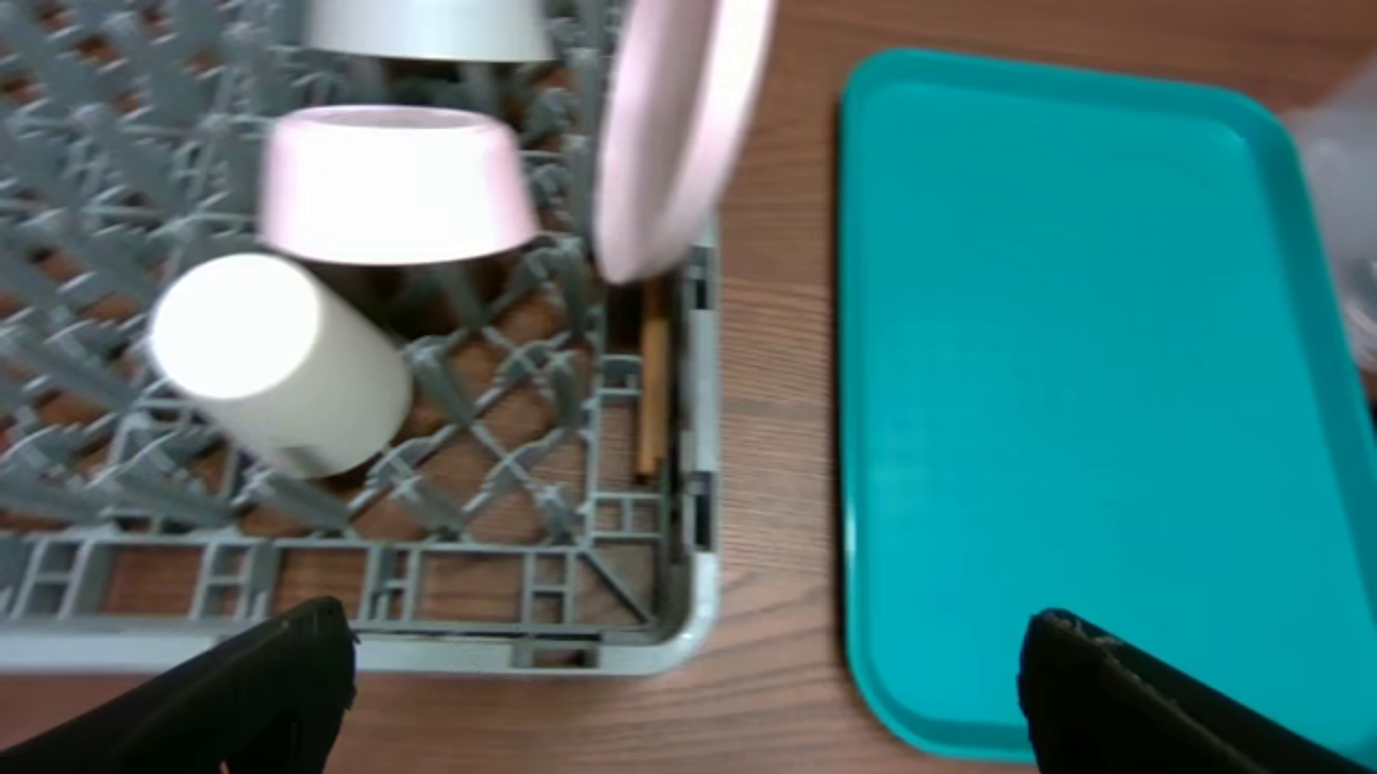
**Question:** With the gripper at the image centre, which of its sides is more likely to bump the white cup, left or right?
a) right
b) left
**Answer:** b

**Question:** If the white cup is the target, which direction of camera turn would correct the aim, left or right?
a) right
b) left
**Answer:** b

